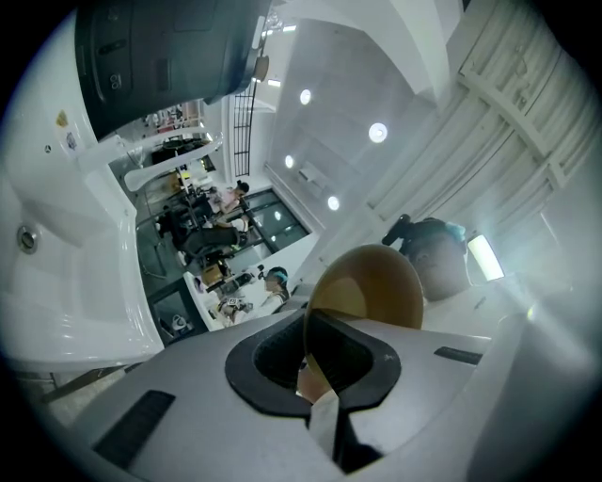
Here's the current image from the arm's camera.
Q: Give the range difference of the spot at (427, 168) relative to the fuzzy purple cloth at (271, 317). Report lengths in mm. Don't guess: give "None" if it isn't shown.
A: None
